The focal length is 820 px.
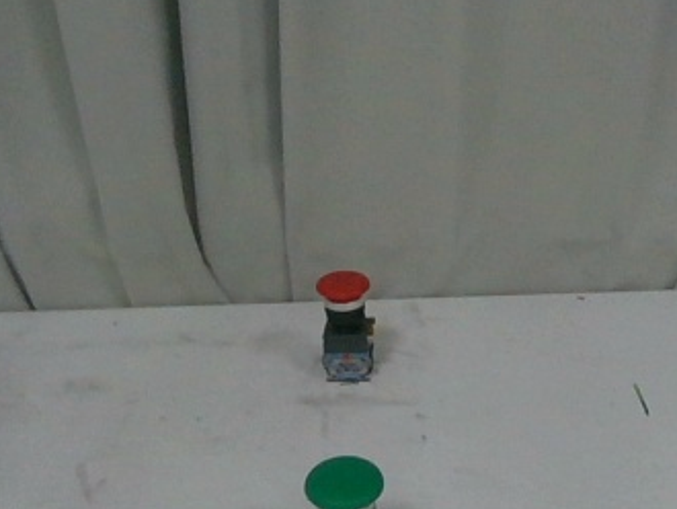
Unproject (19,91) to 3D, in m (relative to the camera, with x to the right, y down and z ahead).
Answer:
(-0.227, -0.115, 0.621)

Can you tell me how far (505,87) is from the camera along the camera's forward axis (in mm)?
600

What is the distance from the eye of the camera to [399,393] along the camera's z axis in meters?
0.578

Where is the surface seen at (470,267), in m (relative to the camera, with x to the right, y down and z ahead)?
(0.112, 0.012, 0.683)

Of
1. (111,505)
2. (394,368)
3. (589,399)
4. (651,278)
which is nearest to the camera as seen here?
(111,505)

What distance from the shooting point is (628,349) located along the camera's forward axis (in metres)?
0.608

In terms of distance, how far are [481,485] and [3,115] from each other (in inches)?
17.00

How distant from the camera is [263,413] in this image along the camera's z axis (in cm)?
56.7

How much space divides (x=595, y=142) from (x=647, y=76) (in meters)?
0.059

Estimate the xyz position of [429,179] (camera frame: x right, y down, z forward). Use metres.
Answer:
(0.072, -0.057, 0.639)

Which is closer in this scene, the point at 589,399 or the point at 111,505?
the point at 111,505

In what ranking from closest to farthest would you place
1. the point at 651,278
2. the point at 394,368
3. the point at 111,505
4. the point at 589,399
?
the point at 111,505
the point at 589,399
the point at 394,368
the point at 651,278

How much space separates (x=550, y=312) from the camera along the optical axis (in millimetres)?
667

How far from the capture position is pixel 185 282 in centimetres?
70.0

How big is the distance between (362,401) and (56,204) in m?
0.291

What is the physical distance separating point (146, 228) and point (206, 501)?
0.257 m

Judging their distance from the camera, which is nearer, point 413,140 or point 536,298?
point 413,140

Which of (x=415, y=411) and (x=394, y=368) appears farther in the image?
(x=394, y=368)

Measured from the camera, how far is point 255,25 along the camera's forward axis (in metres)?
0.586

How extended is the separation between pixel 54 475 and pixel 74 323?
19.9cm

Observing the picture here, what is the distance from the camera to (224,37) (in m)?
0.589

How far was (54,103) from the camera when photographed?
625 millimetres

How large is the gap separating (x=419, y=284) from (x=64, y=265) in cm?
29.5
